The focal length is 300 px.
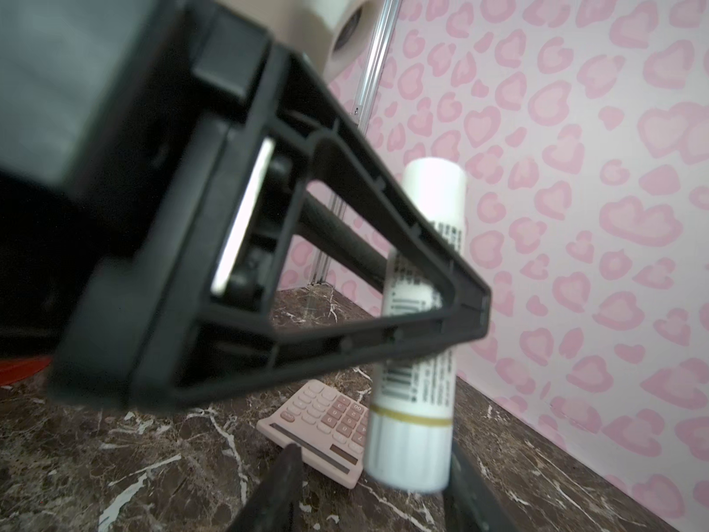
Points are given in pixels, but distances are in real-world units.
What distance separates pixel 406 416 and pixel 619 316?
0.570 m

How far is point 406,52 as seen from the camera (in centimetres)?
69.0

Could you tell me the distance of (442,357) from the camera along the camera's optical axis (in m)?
0.082

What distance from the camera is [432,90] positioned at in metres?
0.653

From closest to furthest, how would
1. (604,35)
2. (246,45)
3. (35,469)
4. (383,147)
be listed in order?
(246,45)
(35,469)
(604,35)
(383,147)

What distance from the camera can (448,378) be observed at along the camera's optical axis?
8.2cm

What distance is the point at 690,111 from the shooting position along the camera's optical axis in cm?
41.0

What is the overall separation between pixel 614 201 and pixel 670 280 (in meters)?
0.136

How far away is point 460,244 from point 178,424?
37.8cm

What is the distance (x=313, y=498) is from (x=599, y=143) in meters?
0.633

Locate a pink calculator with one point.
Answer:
(315, 415)

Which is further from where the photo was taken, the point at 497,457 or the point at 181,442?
the point at 497,457

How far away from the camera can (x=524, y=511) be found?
1.179 ft

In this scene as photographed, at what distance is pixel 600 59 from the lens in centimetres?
47.4

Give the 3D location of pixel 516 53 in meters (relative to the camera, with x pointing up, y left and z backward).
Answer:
(0.375, -0.308, -0.549)

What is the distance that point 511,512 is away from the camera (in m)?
0.353

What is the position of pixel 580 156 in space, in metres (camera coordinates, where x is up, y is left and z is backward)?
(0.176, -0.388, -0.491)

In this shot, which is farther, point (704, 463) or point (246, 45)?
point (704, 463)
